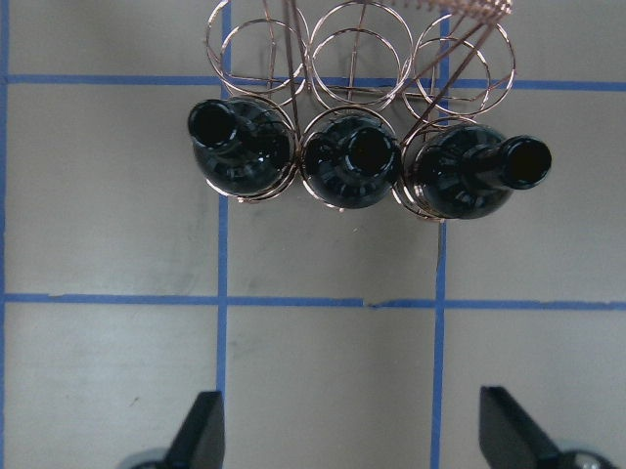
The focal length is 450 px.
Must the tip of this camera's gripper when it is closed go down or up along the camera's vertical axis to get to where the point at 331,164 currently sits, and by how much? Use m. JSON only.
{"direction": "up", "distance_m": 0.107}

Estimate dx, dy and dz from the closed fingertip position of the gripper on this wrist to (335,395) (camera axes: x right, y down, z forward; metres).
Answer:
(0.007, 0.120, 0.337)

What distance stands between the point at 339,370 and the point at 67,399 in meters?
0.303

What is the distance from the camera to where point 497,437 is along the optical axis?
133mm

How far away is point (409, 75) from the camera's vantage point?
1.597 ft

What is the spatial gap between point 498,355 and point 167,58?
0.484m

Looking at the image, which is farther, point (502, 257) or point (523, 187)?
point (502, 257)

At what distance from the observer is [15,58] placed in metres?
0.487

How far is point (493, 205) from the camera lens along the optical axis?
0.323 metres

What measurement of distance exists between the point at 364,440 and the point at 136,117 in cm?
43.2

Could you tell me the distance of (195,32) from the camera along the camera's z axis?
1.595 ft

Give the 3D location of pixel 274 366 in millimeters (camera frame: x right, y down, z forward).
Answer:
(-49, 149, 496)

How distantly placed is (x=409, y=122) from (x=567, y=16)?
0.206 meters

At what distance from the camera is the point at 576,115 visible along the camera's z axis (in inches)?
19.23

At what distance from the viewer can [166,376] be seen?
1.628 ft

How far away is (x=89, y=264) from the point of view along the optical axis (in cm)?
49.3

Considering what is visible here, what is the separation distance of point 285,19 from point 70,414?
49.3 centimetres

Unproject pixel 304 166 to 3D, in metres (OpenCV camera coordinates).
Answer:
(-0.011, -0.050, 0.350)

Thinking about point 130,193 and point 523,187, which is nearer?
point 523,187

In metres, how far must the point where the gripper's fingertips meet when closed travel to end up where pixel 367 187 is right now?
0.189

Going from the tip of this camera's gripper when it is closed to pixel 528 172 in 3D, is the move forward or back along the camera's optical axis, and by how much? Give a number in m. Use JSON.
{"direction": "forward", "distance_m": 0.078}

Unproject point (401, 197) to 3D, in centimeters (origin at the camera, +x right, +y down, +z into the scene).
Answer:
(7.9, -3.2, 43.3)

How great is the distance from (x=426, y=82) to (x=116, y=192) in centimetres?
35.6

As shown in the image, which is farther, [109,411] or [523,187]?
[109,411]

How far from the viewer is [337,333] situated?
0.495 metres
